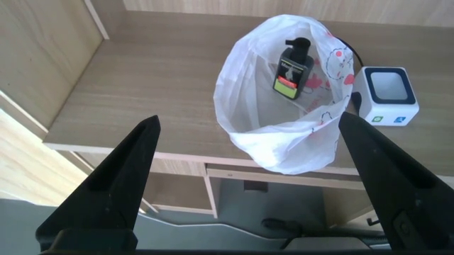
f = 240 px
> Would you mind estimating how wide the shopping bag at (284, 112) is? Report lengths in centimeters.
Just about 24.8 cm.
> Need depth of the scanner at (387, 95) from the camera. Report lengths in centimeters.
Roughly 44.6 cm.
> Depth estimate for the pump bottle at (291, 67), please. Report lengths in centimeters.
Maybe 44.6 cm.
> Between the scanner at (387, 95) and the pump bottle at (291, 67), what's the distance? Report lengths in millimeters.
The distance is about 193 mm.
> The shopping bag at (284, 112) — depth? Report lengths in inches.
Close to 19.3 in.
